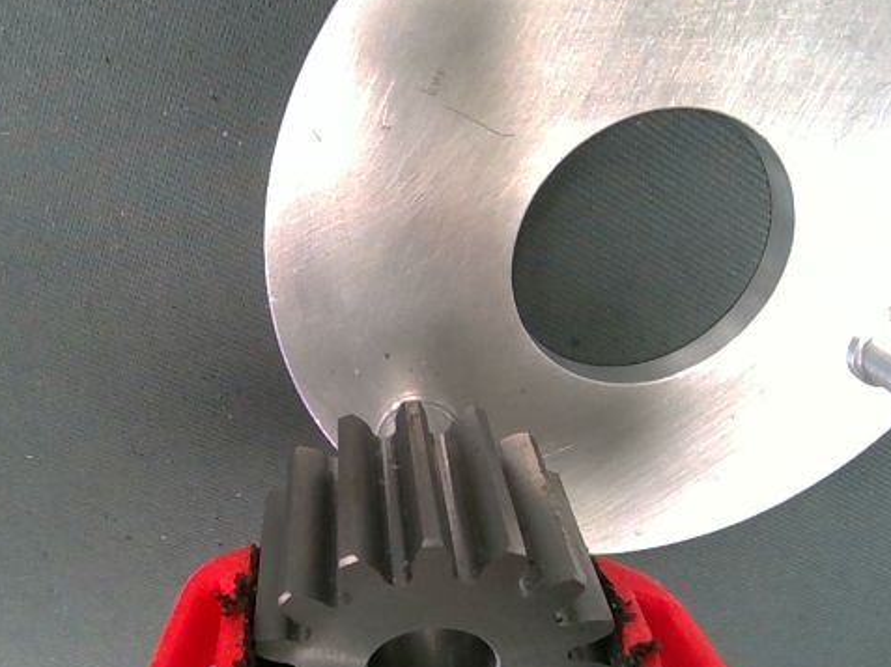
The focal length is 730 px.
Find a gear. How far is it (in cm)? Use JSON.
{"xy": [432, 606], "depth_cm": 7.8}
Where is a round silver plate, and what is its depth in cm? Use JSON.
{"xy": [464, 68], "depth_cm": 11.4}
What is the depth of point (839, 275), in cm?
13.5
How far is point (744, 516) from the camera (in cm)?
16.1
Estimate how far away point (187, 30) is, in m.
0.113
